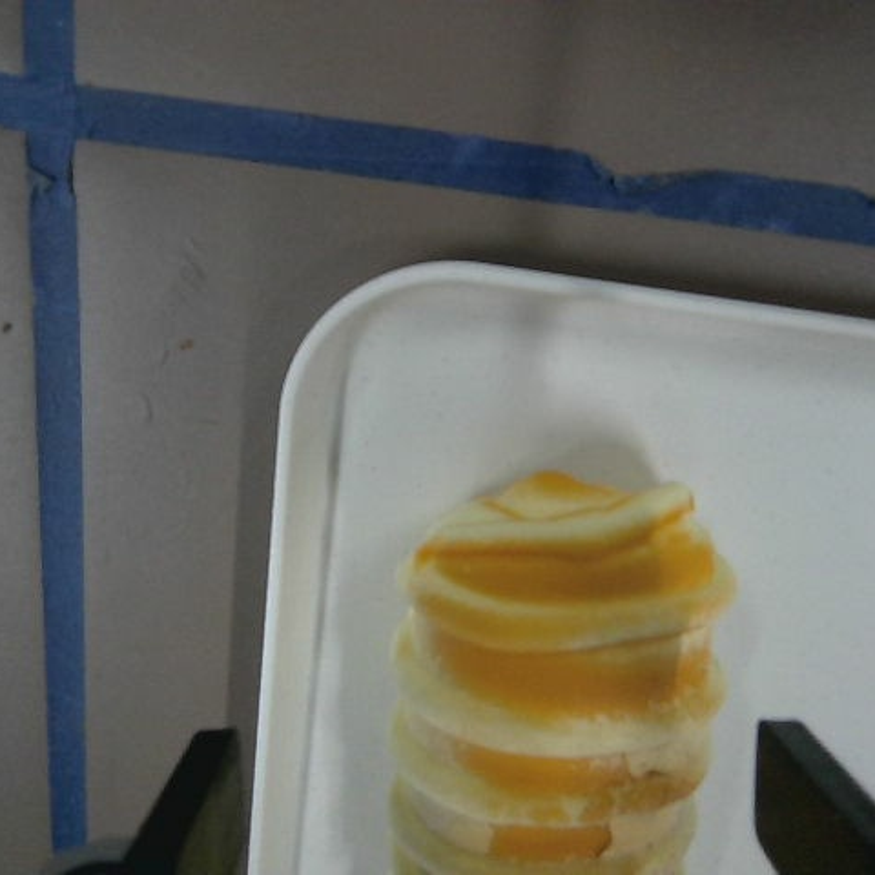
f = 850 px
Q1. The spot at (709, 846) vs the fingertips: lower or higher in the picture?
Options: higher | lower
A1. lower

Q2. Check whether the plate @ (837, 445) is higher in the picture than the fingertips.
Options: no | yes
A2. yes

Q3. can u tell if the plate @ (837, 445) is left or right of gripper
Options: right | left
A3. right

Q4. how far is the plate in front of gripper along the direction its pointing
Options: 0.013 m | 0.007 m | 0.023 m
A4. 0.023 m

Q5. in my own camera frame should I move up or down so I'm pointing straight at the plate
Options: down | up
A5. up

